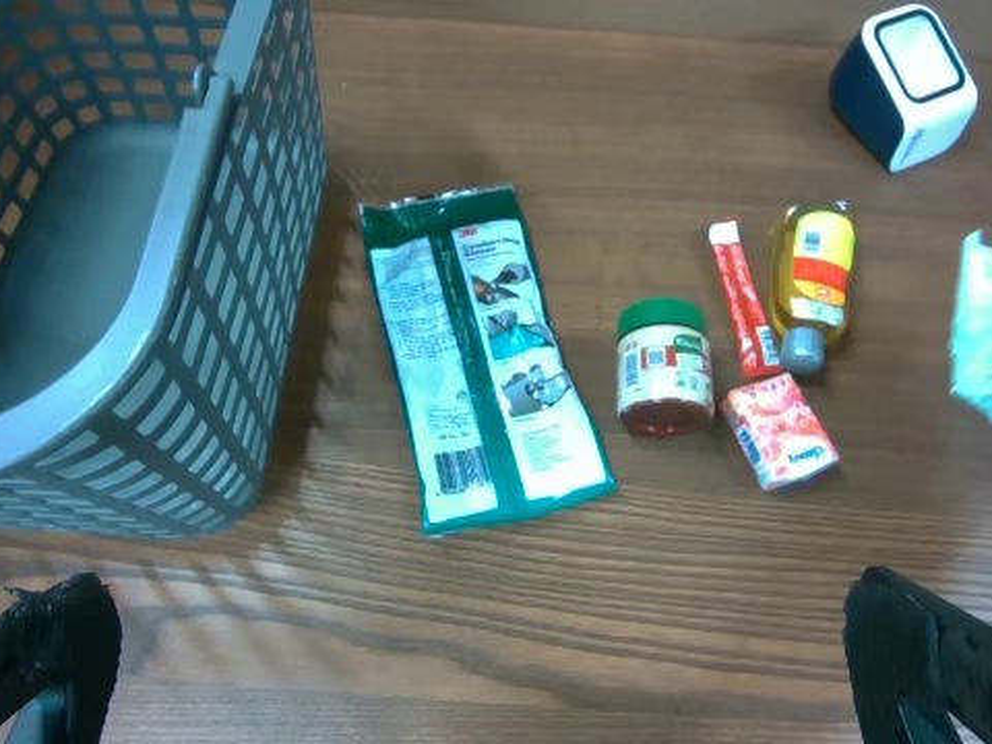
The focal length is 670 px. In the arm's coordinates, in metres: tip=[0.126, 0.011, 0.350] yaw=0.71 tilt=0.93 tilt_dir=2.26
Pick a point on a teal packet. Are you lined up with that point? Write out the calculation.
Teal packet: at (503, 432)
Where the gripper would land, going straight down: (479, 692)
Offset right in the image ≈ 0.015 m
Offset up in the image ≈ 0.171 m
Image right, in the arm's axes = (cos(yaw), sin(yaw)) = (cos(0.71), sin(0.71)) = (0.758, 0.652)
Image up, in the arm's axes = (-sin(yaw), cos(yaw)) = (-0.652, 0.758)
Move = offset right · image right + offset up · image up = 0.015 · (0.758, 0.652) + 0.171 · (-0.652, 0.758) = (-0.100, 0.139) m
Goal = tip + move = (0.126, 0.011) + (-0.100, 0.139) = (0.026, 0.150) m
Length of the move = √((-0.100)² + 0.139²) = 0.171 m
Lined up (within 0.02 m)? 0.171 ≥ 0.02, so no
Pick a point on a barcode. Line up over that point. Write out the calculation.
Barcode: at (461, 466)
Where the gripper would land, going straight down: (479, 692)
Offset right in the image ≈ -0.015 m
Offset up in the image ≈ 0.145 m
Image right, in the arm's axes = (cos(yaw), sin(yaw)) = (cos(0.71), sin(0.71)) = (0.758, 0.652)
Image up, in the arm's axes = (-sin(yaw), cos(yaw)) = (-0.652, 0.758)
Move = offset right · image right + offset up · image up = -0.015 · (0.758, 0.652) + 0.145 · (-0.652, 0.758) = (-0.106, 0.100) m
Goal = tip + move = (0.126, 0.011) + (-0.106, 0.100) = (0.020, 0.111) m
Length of the move = √((-0.106)² + 0.100²) = 0.146 m
Lined up to begin with (within 0.02 m)? 0.146 ≥ 0.02, so no
